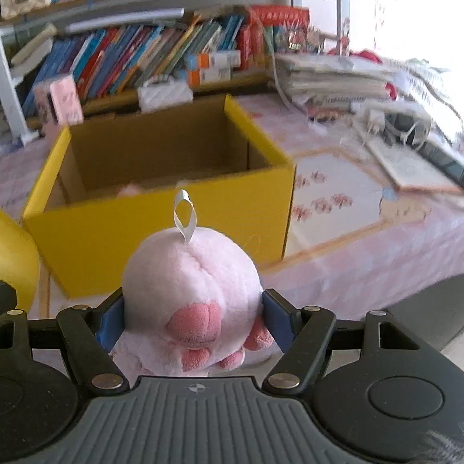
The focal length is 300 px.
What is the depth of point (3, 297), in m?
0.115
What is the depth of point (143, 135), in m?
0.414
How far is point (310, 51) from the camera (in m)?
0.745
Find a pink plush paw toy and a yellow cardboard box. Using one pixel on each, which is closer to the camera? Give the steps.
Pink plush paw toy: pixel (193, 293), depth ≈ 9.9 cm
Yellow cardboard box: pixel (204, 145), depth ≈ 44.2 cm
Depths: 9.9 < 44.2
Closer: pink plush paw toy
